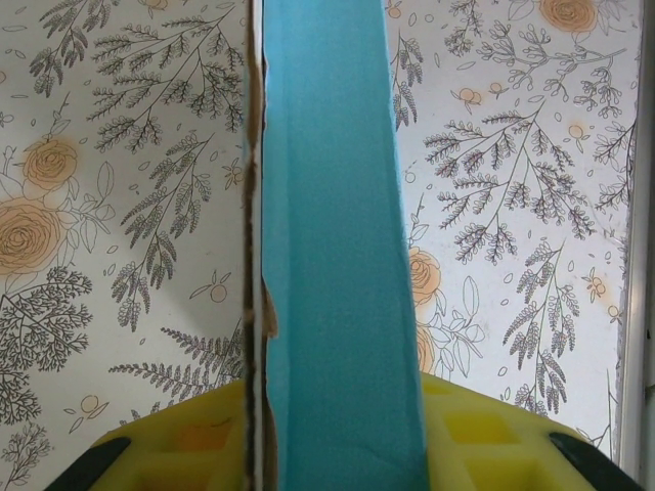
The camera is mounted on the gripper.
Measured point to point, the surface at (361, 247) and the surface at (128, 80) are twenty-two centimetres apart.
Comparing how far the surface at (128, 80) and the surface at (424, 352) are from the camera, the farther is the surface at (128, 80).
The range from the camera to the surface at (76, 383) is eighteen centimetres.
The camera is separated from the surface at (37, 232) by twenty centimetres.
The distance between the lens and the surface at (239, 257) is twenty centimetres.
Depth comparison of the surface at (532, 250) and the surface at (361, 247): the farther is the surface at (532, 250).
